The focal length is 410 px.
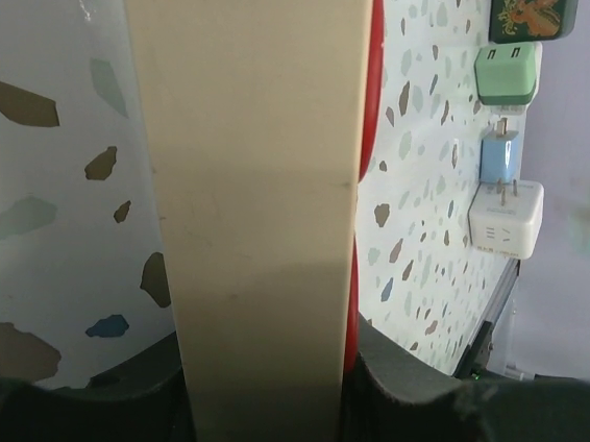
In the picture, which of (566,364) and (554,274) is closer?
(554,274)

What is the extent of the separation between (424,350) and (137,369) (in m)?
0.327

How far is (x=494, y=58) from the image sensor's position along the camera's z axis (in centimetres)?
32.2

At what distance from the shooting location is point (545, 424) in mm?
30

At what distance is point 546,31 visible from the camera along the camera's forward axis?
1.046 ft

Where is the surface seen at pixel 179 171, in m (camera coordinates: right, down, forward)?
(-0.015, -0.006, 0.052)

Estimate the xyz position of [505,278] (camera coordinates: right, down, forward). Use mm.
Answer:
(328, 90, 618)

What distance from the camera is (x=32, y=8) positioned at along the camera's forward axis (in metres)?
0.089

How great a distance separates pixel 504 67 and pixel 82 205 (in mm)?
328

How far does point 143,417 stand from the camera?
56 millimetres

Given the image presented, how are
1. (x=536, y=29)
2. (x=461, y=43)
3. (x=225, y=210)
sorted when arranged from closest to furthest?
(x=225, y=210)
(x=461, y=43)
(x=536, y=29)

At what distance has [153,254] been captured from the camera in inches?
4.82

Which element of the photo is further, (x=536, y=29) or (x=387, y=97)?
(x=536, y=29)

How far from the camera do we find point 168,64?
0.047m

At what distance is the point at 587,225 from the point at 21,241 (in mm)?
709

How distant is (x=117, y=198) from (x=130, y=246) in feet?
0.047

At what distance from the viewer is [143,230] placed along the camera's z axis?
118 millimetres

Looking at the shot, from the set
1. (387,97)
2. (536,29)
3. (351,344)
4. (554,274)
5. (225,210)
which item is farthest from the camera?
(554,274)

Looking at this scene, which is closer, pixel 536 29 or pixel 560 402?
pixel 560 402

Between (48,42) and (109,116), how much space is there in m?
0.020

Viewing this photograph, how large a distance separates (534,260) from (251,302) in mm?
735

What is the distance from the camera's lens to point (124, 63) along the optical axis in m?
0.106

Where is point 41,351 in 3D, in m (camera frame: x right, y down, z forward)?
(-0.063, 0.033, 0.101)
